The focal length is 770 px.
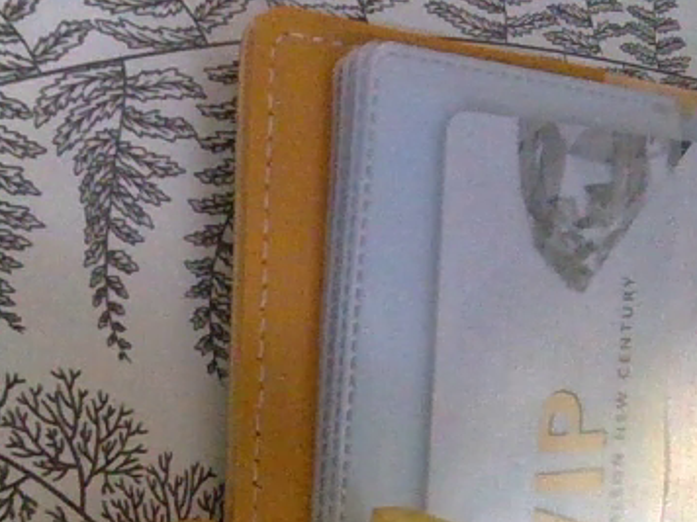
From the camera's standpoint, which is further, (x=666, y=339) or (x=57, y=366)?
(x=666, y=339)

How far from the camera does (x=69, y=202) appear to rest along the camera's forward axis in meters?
0.087

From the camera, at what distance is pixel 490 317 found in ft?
0.329

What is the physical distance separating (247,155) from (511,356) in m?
0.043

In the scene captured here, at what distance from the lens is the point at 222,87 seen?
97 mm

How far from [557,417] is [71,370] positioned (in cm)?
6.4

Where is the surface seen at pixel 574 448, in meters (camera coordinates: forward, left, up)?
(0.108, -0.031, -0.026)

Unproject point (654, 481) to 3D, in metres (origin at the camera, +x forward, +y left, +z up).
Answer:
(0.117, -0.045, -0.033)

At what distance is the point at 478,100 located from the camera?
100mm

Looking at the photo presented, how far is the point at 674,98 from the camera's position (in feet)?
0.385

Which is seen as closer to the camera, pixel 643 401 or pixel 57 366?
pixel 57 366

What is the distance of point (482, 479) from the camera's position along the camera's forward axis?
0.328ft

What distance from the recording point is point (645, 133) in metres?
0.114

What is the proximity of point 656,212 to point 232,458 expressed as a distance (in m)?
0.071

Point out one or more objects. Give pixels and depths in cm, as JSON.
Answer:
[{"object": "card holder", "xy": [277, 194], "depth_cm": 9.1}]

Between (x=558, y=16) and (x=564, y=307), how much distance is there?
0.050 meters

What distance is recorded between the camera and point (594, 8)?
5.15 inches
